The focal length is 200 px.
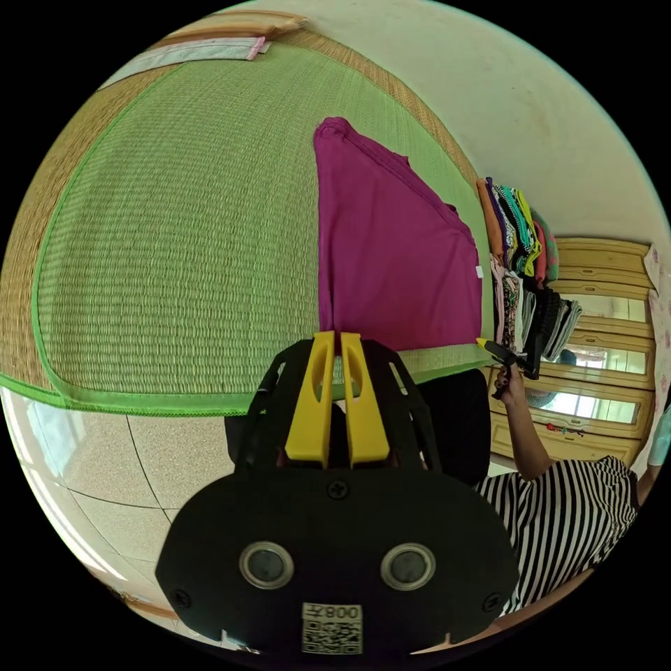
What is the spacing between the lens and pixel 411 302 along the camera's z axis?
1.254ft

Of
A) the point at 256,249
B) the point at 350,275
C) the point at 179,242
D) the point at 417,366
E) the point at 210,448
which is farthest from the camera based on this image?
the point at 210,448

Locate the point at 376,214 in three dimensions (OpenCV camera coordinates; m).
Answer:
(0.070, -0.223, 0.307)

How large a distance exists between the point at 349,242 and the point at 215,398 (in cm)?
28.4

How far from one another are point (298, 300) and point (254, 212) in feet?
0.447

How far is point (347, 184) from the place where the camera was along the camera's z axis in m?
0.269

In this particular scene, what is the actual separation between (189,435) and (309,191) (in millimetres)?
1130

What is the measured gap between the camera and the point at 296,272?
9.99 inches

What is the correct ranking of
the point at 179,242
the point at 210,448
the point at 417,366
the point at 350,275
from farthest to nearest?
the point at 210,448
the point at 417,366
the point at 350,275
the point at 179,242

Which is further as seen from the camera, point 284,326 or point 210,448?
point 210,448

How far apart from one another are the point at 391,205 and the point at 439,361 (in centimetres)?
39.2

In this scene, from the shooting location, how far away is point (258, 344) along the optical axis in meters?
0.228

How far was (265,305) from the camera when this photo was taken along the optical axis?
0.760 ft

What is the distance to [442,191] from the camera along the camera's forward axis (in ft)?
1.738

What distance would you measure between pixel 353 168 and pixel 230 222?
23.8 centimetres

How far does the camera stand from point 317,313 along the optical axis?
0.275 m

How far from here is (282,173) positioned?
0.742 feet

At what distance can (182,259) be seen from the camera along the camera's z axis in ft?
0.559

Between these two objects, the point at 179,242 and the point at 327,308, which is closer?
the point at 179,242

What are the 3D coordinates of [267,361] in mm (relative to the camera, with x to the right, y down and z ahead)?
(-84, 26, 228)

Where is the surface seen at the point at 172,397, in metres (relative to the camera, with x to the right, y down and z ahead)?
(-0.186, 0.065, 0.170)

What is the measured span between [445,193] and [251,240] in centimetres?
73.7

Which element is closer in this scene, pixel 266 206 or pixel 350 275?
pixel 266 206
